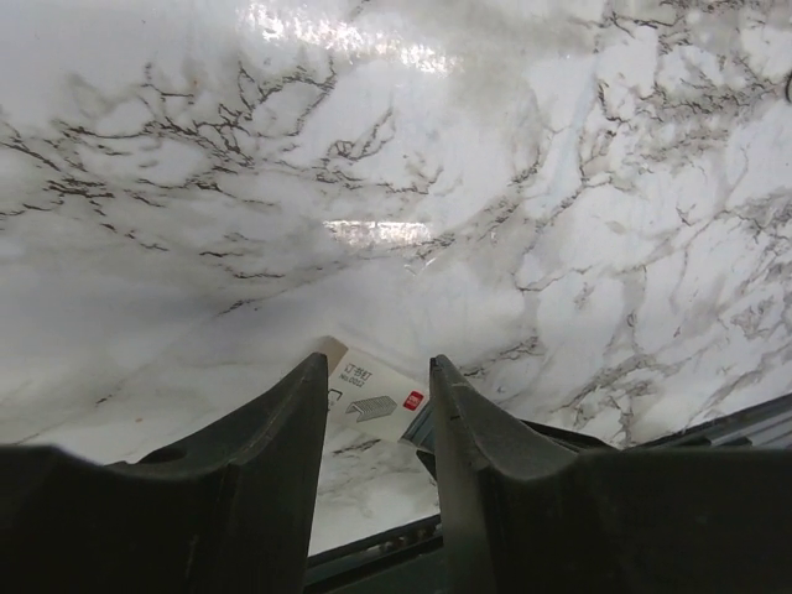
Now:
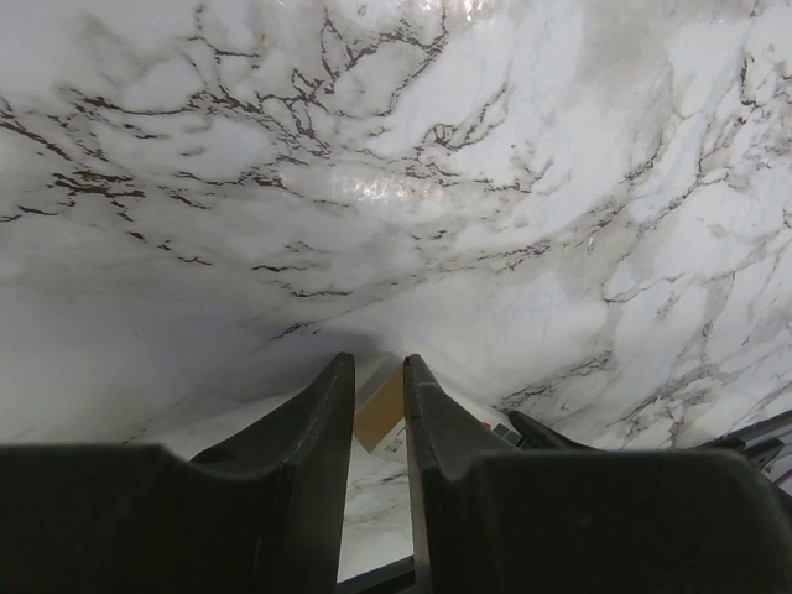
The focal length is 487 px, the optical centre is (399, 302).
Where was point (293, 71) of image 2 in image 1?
[220, 105]
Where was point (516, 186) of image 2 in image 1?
[414, 188]
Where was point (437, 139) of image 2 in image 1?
[339, 152]
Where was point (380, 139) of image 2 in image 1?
[292, 153]
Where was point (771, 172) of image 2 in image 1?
[654, 176]
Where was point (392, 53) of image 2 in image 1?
[294, 90]
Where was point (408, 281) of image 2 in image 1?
[332, 267]
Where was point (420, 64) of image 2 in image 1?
[317, 97]
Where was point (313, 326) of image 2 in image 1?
[254, 303]
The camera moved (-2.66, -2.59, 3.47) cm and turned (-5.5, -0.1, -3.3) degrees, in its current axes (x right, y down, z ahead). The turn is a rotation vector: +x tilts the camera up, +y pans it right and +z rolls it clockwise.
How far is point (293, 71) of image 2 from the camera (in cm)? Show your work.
In image 1: (220, 105)
Lens distortion: small
Without the rotation = (220, 105) rotated by (5.5, 0.1, 3.3) degrees = (226, 38)
Shift in x = 226 - 293 = -67 px
Pixels from centre = 226 - 399 = -173 px
Depth = (focal length * move right - pixels from centre * move ahead) / shift = (487 * (-2.66) - (-173) * 3.47) / (-67) = (-1295.42 - (-600.31)) / (-67) = -695.11 / (-67) = 10.4 cm
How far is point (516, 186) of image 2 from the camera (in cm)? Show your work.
In image 1: (414, 188)
Lens distortion: small
Without the rotation = (414, 188) rotated by (5.5, 0.1, 3.3) degrees = (423, 139)
Shift in x = 423 - 516 = -93 px
Pixels from centre = 423 - 399 = 24 px
Depth = (focal length * move right - pixels from centre * move ahead) / shift = (487 * (-2.66) - 24 * 3.47) / (-93) = (-1295.42 - 83.28) / (-93) = -1378.7 / (-93) = 14.8 cm
